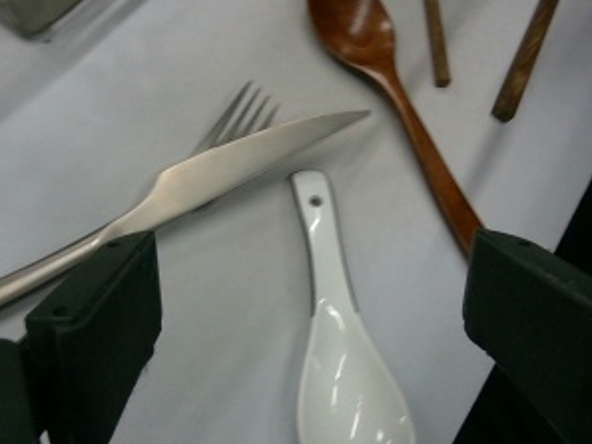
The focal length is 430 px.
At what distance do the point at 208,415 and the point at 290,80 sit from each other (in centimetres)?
16.1

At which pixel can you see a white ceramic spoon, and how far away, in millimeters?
(345, 375), 166 millimeters

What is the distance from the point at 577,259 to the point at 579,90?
0.095 m

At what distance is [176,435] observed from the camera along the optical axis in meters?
0.163

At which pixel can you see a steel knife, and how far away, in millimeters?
[240, 164], 185 millimeters

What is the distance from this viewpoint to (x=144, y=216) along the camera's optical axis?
6.98 inches

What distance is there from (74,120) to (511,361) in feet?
0.656

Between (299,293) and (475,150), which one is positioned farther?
(475,150)

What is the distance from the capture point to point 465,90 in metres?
0.233

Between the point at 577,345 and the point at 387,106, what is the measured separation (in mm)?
171

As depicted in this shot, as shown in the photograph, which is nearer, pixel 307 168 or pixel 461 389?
pixel 461 389

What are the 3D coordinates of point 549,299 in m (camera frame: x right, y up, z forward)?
(0.044, -0.014, 0.077)

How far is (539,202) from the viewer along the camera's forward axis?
0.216m

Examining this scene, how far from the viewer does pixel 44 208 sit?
0.184 metres

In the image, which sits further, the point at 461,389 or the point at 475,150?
the point at 475,150

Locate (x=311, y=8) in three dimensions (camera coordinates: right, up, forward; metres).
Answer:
(0.008, 0.108, 0.220)

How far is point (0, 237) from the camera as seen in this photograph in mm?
178

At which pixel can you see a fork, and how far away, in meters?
(242, 112), 0.212 meters

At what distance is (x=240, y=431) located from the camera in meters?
0.166

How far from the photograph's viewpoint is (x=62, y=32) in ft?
0.701
